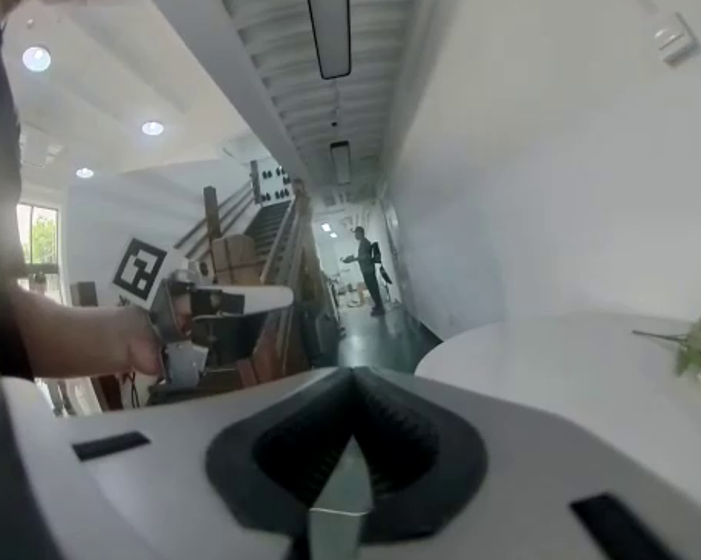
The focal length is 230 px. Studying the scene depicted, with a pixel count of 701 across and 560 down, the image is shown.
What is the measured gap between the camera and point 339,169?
2.755m

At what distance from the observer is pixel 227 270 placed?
1.023 m

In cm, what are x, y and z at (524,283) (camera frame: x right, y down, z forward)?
(77.2, 3.3, 89.3)

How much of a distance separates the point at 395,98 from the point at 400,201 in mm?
1217

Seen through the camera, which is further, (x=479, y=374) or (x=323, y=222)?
(x=323, y=222)

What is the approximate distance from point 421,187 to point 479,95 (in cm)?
112.4

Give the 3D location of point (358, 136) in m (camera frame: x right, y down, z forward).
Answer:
(0.108, -1.802, 2.587)

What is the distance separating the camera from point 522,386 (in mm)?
389

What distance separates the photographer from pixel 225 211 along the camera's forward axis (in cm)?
355.8

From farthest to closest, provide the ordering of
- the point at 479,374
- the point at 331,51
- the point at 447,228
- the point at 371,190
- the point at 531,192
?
the point at 371,190, the point at 447,228, the point at 331,51, the point at 531,192, the point at 479,374

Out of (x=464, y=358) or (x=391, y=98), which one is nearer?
(x=464, y=358)

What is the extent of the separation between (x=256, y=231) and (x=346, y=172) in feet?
7.259

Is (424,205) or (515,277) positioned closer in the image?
(515,277)

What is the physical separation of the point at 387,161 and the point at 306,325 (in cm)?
231.7

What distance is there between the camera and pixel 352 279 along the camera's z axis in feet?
15.072

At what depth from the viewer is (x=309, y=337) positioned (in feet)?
7.868

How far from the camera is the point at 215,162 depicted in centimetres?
352.2

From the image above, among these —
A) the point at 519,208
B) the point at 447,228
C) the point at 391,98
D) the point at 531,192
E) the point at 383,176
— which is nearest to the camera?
the point at 531,192

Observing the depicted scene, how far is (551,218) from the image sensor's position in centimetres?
64.4

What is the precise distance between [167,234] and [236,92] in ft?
6.235

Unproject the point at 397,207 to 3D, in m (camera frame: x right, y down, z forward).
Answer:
(0.628, -0.966, 2.951)

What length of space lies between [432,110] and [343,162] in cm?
150.1

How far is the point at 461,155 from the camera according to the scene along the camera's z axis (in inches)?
44.09
